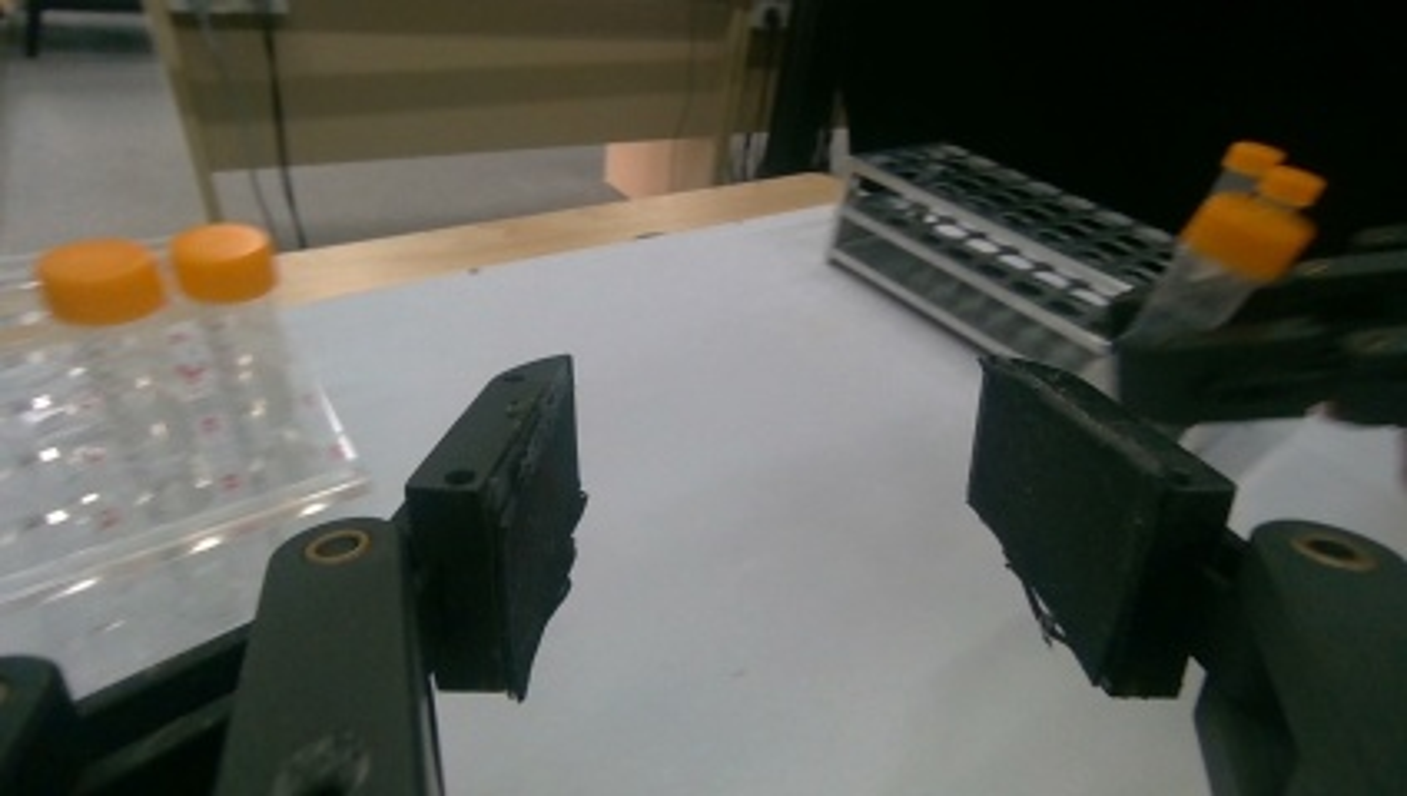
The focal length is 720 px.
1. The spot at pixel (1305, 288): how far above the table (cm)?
~14.1 centimeters.
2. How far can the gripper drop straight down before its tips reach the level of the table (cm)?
~13.9 centimeters.
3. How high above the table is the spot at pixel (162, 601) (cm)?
~4.3 centimeters.
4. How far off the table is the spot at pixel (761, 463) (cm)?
~0.0 centimeters.
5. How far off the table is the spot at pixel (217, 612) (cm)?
~3.7 centimeters.
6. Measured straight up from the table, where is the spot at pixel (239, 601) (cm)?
~3.9 centimeters.
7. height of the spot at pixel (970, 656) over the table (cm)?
~0.0 centimeters.
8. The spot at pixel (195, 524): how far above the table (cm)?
~7.1 centimeters.
